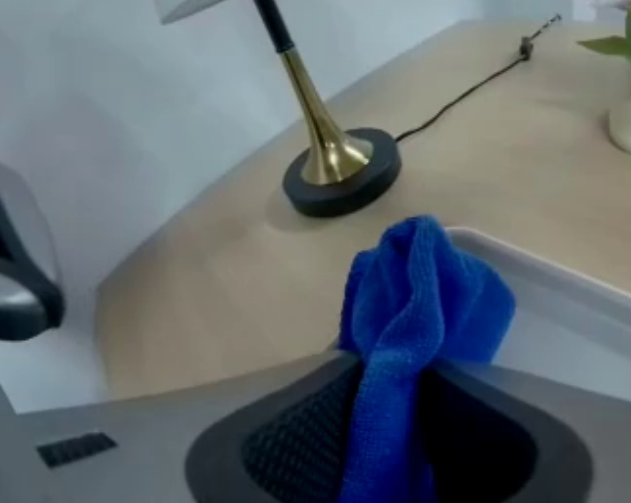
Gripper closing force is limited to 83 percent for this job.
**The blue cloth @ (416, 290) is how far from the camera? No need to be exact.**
97 mm

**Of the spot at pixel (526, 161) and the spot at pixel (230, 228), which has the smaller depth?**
The spot at pixel (526, 161)

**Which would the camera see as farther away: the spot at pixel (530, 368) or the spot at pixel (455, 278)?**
The spot at pixel (530, 368)

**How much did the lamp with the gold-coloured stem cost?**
I can't tell the lamp's price from a photo.

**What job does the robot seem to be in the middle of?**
It seems to be moving a piece of fabric over a table, perhaps to or from a white tray.

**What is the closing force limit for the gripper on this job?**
The closing force is limited to 83 percent.

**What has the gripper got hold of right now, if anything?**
It is holding a blue cloth between its dark jaws.

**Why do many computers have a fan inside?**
A fan moves air past the warm parts to keep them from overheating.

